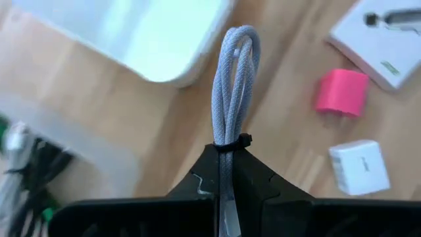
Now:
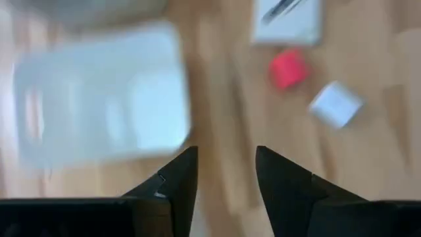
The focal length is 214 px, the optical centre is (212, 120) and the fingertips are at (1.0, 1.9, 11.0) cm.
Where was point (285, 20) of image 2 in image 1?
[388, 35]
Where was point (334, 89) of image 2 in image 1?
[369, 151]
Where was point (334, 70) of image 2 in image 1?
[386, 132]
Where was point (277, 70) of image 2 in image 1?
[328, 86]
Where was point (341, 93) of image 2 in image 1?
[374, 161]
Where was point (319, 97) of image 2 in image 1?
[349, 147]
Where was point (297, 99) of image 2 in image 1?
[325, 132]
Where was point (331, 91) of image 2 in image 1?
[363, 151]
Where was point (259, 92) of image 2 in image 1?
[291, 94]
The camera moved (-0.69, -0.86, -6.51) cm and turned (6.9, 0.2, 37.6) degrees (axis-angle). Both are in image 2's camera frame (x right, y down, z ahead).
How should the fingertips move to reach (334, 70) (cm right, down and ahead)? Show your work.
Same point in image 1: (386, 132)
Lens distortion: small
With the camera's turn undone = (386, 132) rotated by (-6.9, -0.2, -37.6) degrees = (362, 49)
Disparity in x = 362 - 334 = 28 px
Pixels from centre = 362 - 212 = 150 px
Depth = (focal length * move right - pixels from centre * move ahead) / disparity = (214 * (-0.69) - 150 * (-6.51)) / 28 = (-147.66 - (-976.5)) / 28 = 828.84 / 28 = 29.6 cm
Right of the camera ≈ 17.1 cm
Down from the camera ≈ -6.9 cm
Offset = (right, down, depth) - fingertips = (17.1, -6.9, 29.6) - (1.0, 1.9, 11.0) = (16.1, -8.8, 18.6) cm
Between the fingers? no
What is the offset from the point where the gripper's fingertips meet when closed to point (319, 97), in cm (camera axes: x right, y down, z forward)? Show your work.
Same point in image 1: (349, 147)
Lens distortion: small
With the camera's turn undone = (349, 147) rotated by (-6.9, -0.2, -37.6) degrees = (344, 82)
Disparity in x = 344 - 319 = 25 px
Pixels from centre = 344 - 212 = 132 px
Depth = (focal length * move right - pixels from centre * move ahead) / disparity = (214 * (-0.69) - 132 * (-6.51)) / 25 = (-147.66 - (-859.32)) / 25 = 711.66 / 25 = 28.5 cm
Right of the camera ≈ 14.5 cm
Down from the camera ≈ -3.1 cm
Offset = (right, down, depth) - fingertips = (14.5, -3.1, 28.5) - (1.0, 1.9, 11.0) = (13.5, -5.0, 17.5) cm
Between the fingers? no
